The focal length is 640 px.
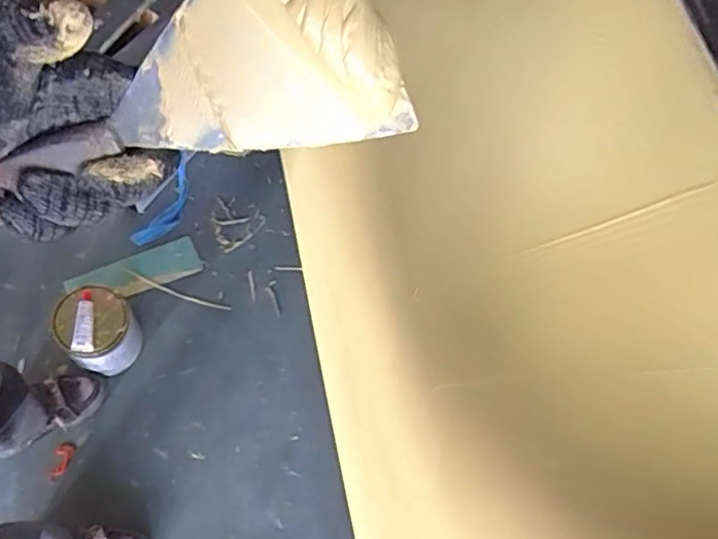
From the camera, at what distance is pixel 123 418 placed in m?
1.267

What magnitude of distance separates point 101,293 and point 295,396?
46.0cm

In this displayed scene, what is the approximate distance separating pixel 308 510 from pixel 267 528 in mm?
88

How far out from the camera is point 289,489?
49.40 inches

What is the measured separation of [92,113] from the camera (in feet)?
0.952

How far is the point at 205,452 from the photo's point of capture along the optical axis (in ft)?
4.140

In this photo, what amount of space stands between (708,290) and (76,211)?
28.1 centimetres

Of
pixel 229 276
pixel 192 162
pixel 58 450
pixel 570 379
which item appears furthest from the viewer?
pixel 192 162

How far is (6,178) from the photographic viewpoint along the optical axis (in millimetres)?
290

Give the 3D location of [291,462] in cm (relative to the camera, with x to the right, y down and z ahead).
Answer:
(-14.2, 39.4, 127.8)

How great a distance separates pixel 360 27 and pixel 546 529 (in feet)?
0.849

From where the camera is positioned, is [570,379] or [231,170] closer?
[570,379]

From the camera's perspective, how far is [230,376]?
134.6 centimetres

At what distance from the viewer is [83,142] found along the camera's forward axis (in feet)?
0.948

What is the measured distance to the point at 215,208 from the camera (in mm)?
1491

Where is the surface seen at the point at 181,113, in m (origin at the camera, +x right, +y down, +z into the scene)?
(-0.084, -0.074, 0.294)

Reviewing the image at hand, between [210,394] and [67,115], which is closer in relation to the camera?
[67,115]

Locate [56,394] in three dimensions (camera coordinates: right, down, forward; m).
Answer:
(-0.610, 0.250, 1.187)

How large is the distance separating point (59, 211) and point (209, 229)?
121.6 cm

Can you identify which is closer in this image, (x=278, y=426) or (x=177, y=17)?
(x=177, y=17)

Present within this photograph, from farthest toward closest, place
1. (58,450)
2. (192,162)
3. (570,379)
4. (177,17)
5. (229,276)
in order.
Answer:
(192,162), (229,276), (58,450), (570,379), (177,17)

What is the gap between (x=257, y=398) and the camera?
1.331 metres

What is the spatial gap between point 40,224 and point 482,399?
0.262 m
